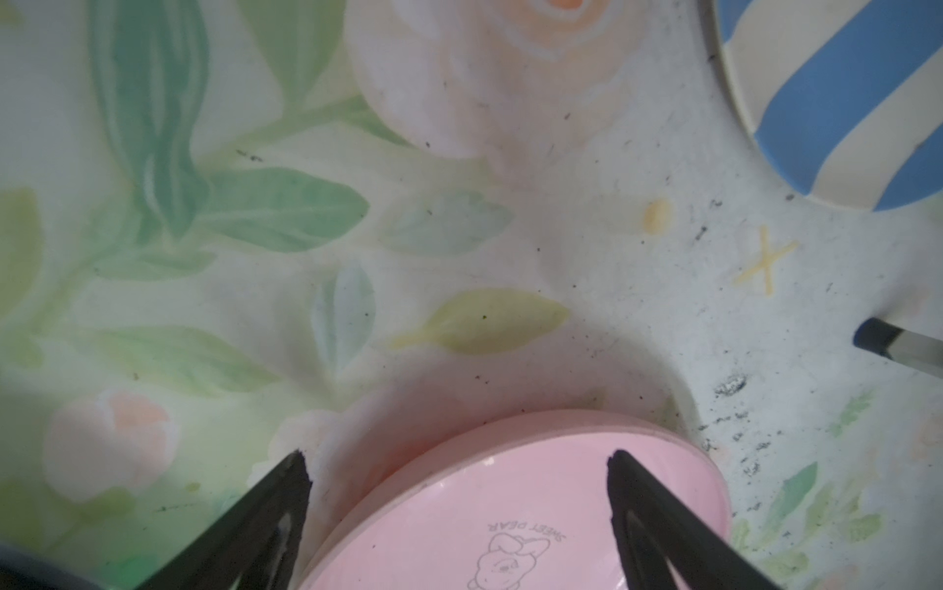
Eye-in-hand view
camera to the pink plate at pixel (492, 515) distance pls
~149 mm

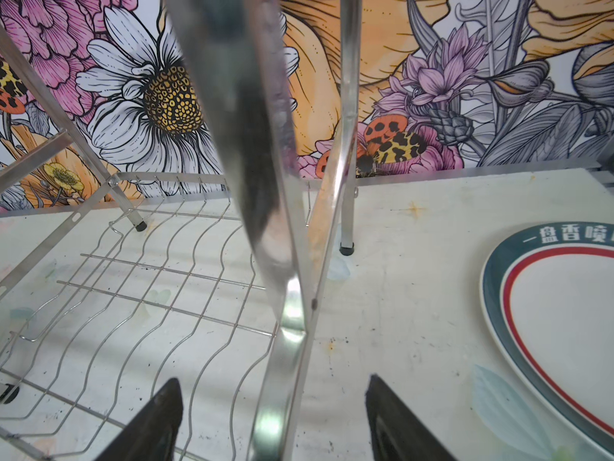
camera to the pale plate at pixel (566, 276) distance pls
~238 mm

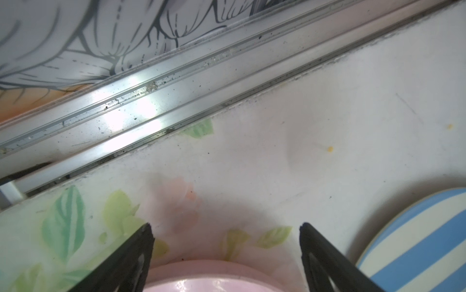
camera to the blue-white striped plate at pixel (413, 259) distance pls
~156 mm

